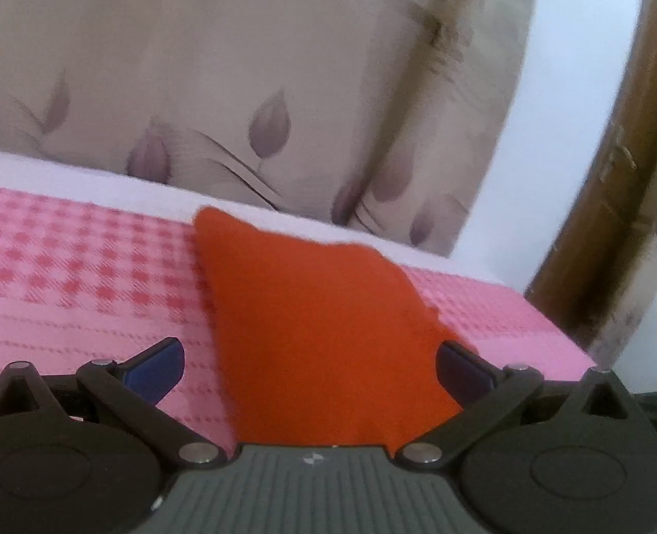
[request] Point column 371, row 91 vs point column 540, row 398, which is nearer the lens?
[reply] point column 540, row 398
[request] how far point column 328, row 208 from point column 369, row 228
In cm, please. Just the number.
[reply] 7.1
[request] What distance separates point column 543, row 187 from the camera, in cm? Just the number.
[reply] 75.5
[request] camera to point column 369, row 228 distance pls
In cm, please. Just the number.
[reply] 57.4
